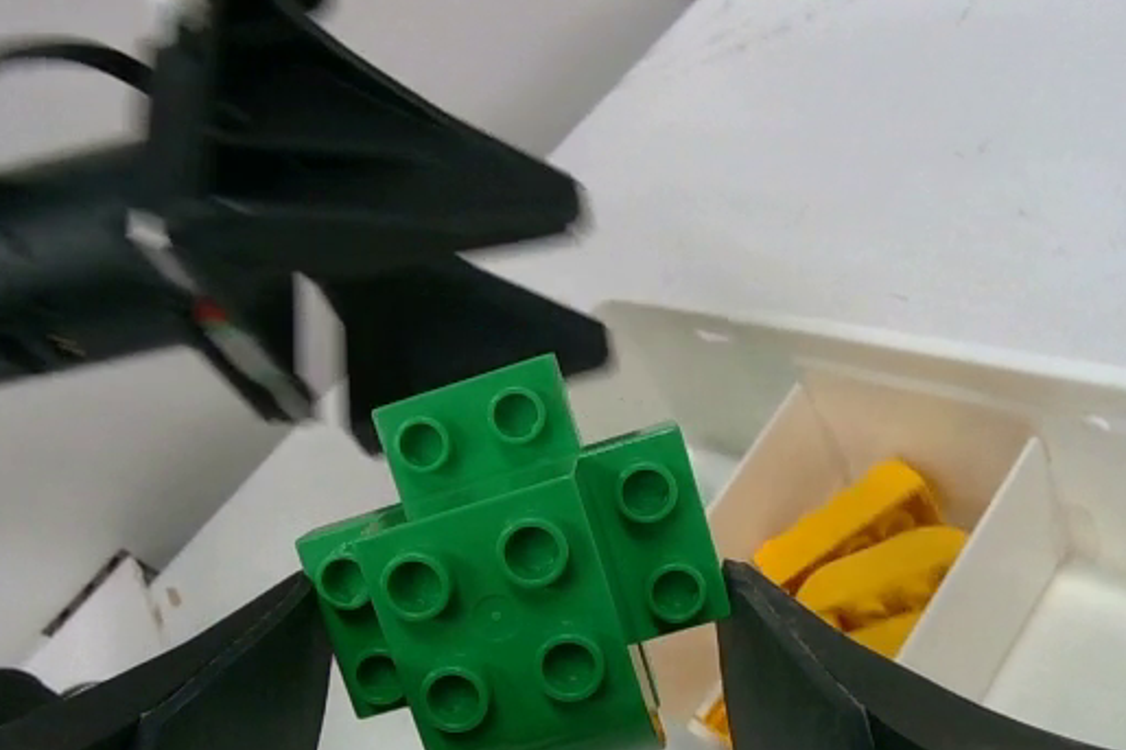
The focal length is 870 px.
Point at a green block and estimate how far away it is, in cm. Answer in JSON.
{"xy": [525, 689], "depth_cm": 11.8}
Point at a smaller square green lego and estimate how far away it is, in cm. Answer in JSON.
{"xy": [632, 479], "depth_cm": 13.0}
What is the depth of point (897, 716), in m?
0.08
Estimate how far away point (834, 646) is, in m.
0.10
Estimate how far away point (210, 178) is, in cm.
18.0
